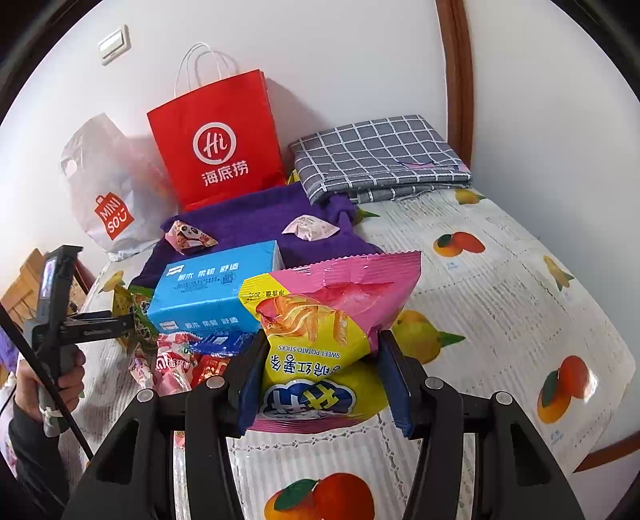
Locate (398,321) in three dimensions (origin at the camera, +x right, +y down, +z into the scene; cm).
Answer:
(7.3, 4.9, 23.5)

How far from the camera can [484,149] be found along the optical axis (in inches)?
18.66

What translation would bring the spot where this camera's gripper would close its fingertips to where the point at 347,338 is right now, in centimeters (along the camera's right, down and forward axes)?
(0.7, -1.1, -3.6)

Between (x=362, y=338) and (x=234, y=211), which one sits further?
(x=234, y=211)

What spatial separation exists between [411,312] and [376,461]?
0.490ft

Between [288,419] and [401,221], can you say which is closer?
[288,419]

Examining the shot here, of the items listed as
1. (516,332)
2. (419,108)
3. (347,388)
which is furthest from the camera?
(419,108)

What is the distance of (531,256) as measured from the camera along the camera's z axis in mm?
256

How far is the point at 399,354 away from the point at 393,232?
0.281 metres

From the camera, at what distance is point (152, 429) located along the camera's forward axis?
4.7 centimetres

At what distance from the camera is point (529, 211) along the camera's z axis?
15.68 inches

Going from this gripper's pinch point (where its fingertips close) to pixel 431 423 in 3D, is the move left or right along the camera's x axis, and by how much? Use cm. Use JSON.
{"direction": "right", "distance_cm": 3.0}

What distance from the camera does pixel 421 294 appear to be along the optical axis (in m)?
0.254

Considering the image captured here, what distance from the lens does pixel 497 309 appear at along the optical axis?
0.218 metres

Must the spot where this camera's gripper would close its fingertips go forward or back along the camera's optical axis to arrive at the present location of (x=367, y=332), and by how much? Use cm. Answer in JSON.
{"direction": "back", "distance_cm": 3.2}

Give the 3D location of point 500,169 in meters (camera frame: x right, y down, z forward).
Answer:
(0.424, -0.251, 0.448)

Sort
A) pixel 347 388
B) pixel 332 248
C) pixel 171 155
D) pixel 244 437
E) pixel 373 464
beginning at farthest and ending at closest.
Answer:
pixel 171 155 → pixel 332 248 → pixel 244 437 → pixel 373 464 → pixel 347 388

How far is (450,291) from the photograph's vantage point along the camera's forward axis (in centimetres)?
25.1

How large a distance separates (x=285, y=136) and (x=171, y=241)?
13.20 inches

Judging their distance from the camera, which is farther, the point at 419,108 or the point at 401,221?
the point at 419,108

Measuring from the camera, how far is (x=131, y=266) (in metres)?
0.399

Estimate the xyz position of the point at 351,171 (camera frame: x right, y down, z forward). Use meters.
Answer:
(0.045, -0.177, 0.407)

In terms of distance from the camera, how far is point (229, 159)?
39.9 centimetres

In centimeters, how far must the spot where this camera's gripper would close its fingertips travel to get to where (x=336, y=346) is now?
3.9

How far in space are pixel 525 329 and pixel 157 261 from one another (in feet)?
1.707

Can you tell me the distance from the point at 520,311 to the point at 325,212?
12.38 inches

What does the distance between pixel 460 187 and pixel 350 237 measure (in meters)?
0.308
